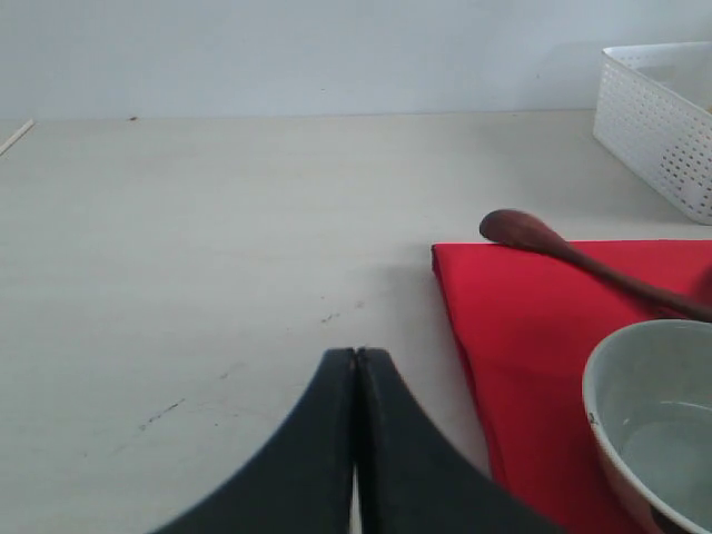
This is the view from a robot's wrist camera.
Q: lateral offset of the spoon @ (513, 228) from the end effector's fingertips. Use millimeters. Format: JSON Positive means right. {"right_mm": 119}
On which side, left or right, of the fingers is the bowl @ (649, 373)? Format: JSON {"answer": "right"}
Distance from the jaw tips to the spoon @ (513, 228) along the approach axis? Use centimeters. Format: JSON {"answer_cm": 29}
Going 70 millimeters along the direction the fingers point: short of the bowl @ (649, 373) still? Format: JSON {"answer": true}
